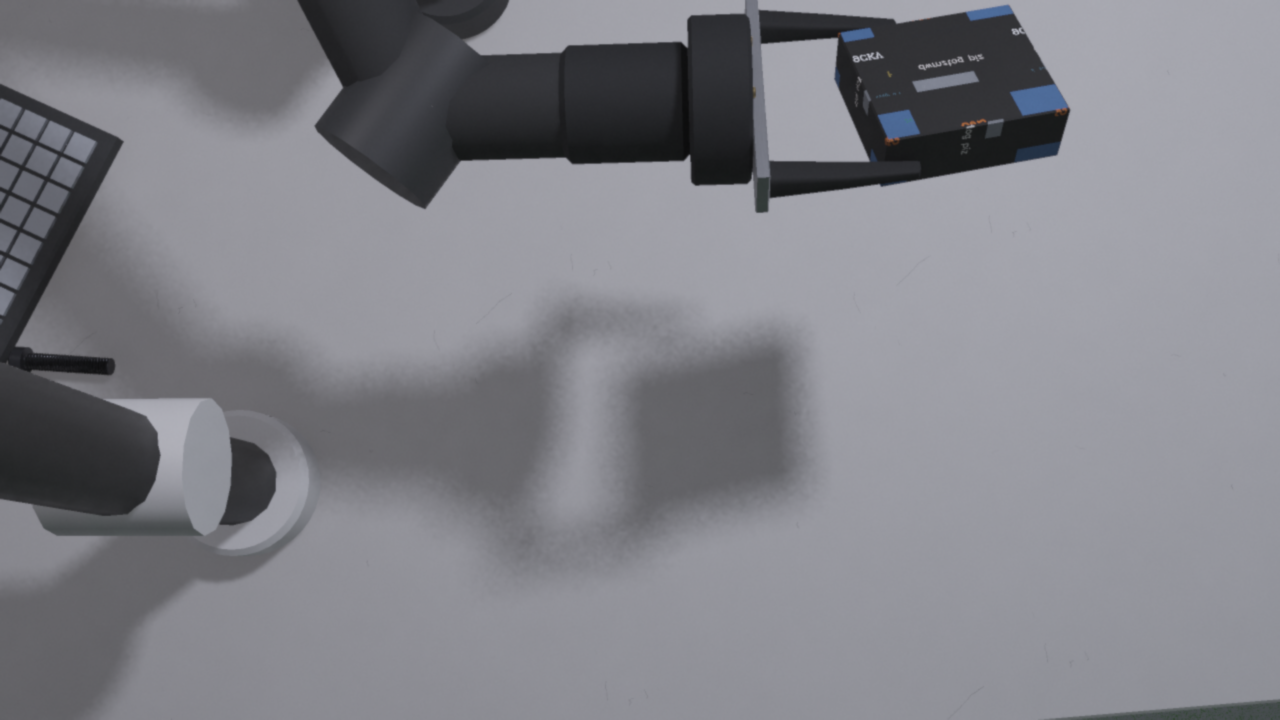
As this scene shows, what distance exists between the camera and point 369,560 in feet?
2.74

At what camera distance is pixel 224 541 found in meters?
0.81

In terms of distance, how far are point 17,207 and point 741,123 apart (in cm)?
54.9

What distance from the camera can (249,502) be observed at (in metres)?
0.77

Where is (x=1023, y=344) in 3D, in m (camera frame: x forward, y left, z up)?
(0.844, -0.251, 0.010)

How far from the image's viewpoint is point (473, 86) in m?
0.57

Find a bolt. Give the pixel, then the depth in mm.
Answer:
(59,362), 846 mm

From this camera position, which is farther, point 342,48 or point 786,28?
point 786,28

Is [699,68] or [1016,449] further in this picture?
[1016,449]

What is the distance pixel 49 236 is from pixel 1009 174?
2.101 ft

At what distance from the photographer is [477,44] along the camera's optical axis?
0.89 meters

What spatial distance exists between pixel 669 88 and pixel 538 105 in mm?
59

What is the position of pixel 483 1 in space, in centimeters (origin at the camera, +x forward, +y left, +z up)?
(85.2, 10.3, 23.7)

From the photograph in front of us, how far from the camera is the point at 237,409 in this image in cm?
85.3

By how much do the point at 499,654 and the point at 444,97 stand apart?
15.57 inches

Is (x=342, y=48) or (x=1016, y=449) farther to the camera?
(x=1016, y=449)

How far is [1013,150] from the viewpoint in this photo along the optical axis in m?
0.57

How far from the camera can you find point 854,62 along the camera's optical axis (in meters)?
0.58
